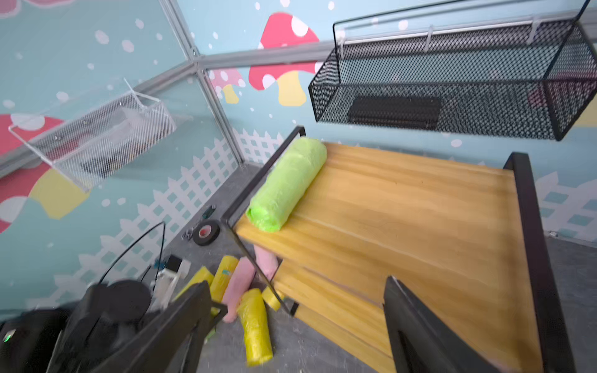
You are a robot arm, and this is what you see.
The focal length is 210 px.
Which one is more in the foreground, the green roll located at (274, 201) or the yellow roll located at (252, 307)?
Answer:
green roll
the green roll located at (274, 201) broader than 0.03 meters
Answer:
Yes.
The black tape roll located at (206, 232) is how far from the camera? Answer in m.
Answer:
0.720
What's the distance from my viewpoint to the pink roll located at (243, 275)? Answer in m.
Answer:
0.561
